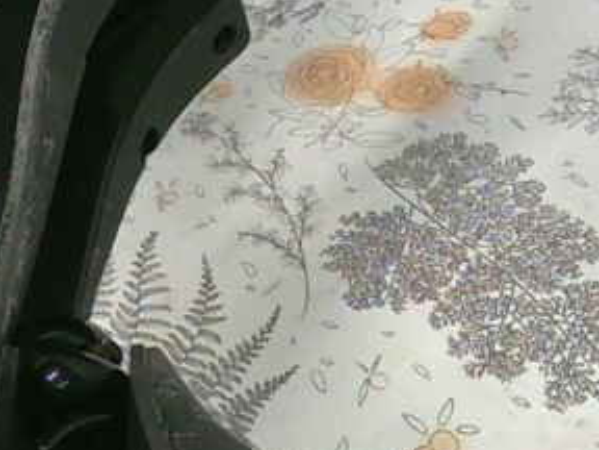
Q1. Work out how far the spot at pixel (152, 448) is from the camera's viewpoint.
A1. About 9.8 cm

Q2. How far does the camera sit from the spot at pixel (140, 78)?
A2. About 20.0 cm

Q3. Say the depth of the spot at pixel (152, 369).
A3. About 12.8 cm

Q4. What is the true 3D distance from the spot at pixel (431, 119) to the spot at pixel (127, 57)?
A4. About 22.0 cm

